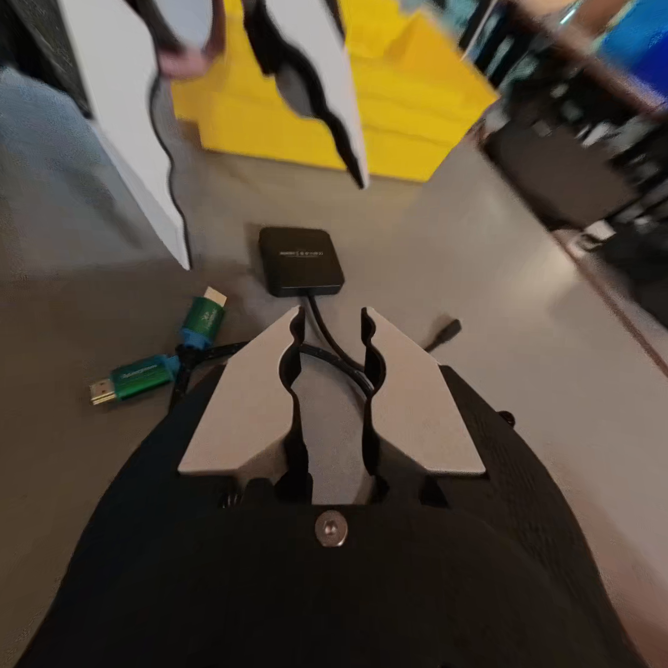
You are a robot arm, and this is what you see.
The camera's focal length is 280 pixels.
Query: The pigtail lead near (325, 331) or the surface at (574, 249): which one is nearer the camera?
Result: pigtail lead near (325, 331)
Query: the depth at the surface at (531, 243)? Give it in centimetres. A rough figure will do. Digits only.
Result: 37
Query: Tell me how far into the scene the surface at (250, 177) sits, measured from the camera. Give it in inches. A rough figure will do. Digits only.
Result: 11
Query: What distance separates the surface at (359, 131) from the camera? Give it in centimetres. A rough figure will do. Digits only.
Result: 16
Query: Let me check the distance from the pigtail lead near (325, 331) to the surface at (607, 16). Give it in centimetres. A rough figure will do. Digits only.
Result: 316
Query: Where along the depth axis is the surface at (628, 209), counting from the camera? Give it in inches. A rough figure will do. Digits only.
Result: 77
